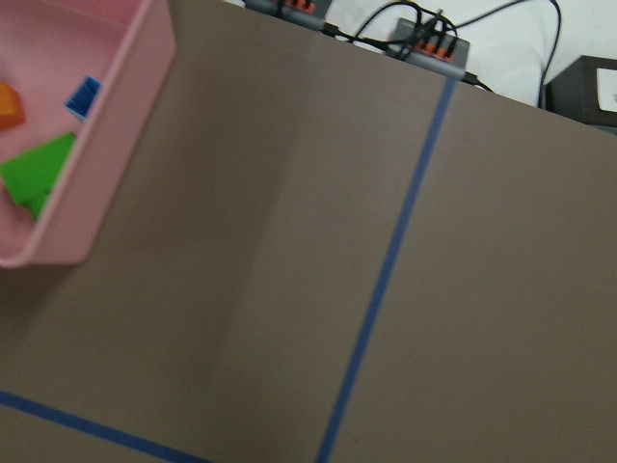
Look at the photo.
[request] How far from the spot at column 374, row 37 is the spot at column 471, row 202, in centimeters?
[reply] 26.3
[request] For this image, determine the depth of the spot at column 218, row 142. (Unit: centimeters)
[reply] 40.5
[request] the depth at the spot at column 586, row 302, in centimeters?
[reply] 40.4
[request] Is the spot at column 374, row 37 nearer to the point the photo was taken from than the spot at column 486, row 361? (yes/no)
[reply] no
[request] In this image, which is closer: the spot at column 471, row 202 or the spot at column 77, row 432?
[reply] spot at column 77, row 432
[request] Find the depth of the spot at column 242, row 407. (Unit: centimeters)
[reply] 36.8
